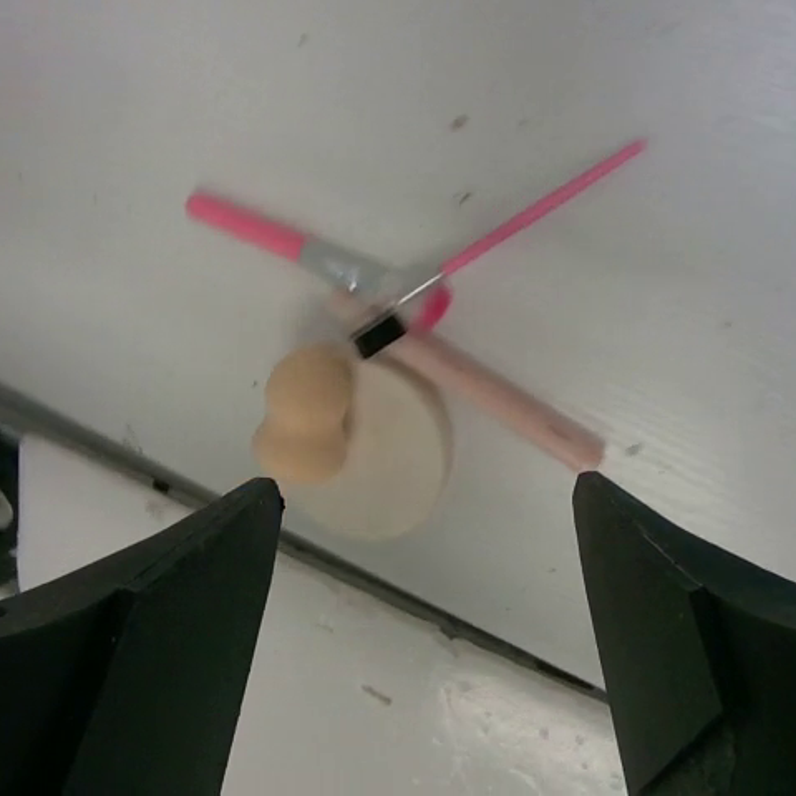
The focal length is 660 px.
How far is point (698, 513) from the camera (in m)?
0.263
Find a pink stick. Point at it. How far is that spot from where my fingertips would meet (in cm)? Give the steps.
Where the fingertips would meet: pixel (426, 487), depth: about 14.9 cm
Pink stick: pixel (632, 150), depth: about 22.6 cm
Forward = object depth - fingertip depth = 22.6 - 14.9 = 7.7 cm
Right of the fingertips: about 6.9 cm
Down from the fingertips: about -10.7 cm
Straight-line distance = sqrt(forward^2 + right^2 + down^2) = sqrt(7.7^2 + 6.9^2 + (-10.7)^2) = 14.9 cm
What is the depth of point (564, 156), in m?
0.234
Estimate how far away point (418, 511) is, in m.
0.290
